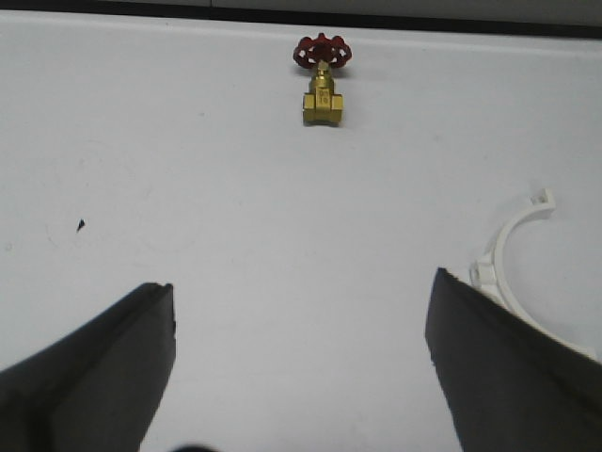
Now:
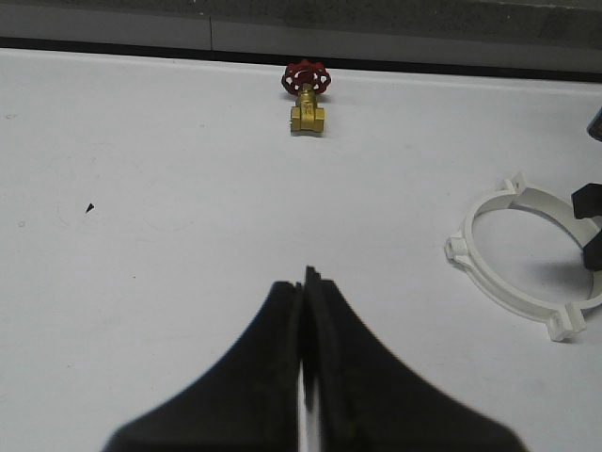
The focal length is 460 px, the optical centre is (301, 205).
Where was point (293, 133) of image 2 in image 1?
[306, 123]
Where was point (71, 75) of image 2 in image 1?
[50, 45]
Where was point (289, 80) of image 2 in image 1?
[302, 53]
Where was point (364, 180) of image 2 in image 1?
[385, 184]
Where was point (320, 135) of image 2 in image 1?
[337, 124]
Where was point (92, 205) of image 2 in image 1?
[83, 222]
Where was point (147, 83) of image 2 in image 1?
[137, 54]
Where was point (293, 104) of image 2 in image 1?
[306, 84]
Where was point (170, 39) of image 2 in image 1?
out of view
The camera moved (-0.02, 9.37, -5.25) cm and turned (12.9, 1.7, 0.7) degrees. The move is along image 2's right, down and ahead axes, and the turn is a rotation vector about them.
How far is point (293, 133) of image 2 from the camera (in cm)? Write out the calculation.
Match in image 1: (306, 123)
Lens distortion: small
Without the rotation = (306, 123) rotated by (-12.9, -1.7, -0.7) degrees = (292, 227)
Disparity in y = 227 - 133 = 94 px
Pixels from centre = 227 - 205 = 22 px
Depth = (focal length × move down - pixels from centre × move ahead) / disparity = (460 × 9.37 - 22 × (-5.25)) / 94 = (4310.2 - (-115.5)) / 94 = 4425.7 / 94 = 47.1 cm
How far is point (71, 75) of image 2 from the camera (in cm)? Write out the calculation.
Match in image 1: (50, 45)
Lens distortion: small
Without the rotation = (50, 45) rotated by (-12.9, -1.7, -0.7) degrees = (44, 156)
Disparity in y = 156 - 75 = 81 px
Pixels from centre = 156 - 205 = -49 px
Depth = (focal length × move down - pixels from centre × move ahead) / disparity = (460 × 9.37 - (-49) × (-5.25)) / 81 = (4310.2 - 257.25) / 81 = 4052.95 / 81 = 50.0 cm
